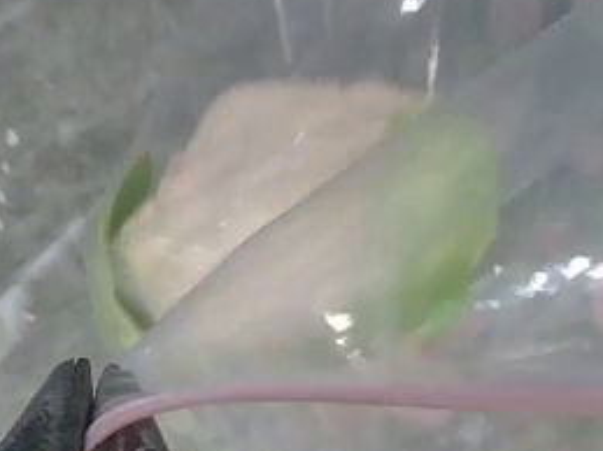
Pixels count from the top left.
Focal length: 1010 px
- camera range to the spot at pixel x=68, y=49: 34.5 cm
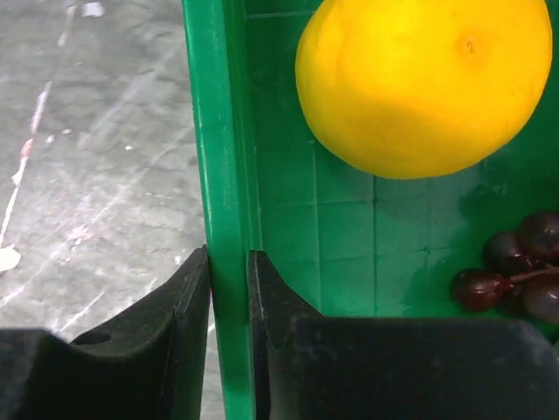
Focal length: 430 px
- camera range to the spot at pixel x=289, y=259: 20.0 cm
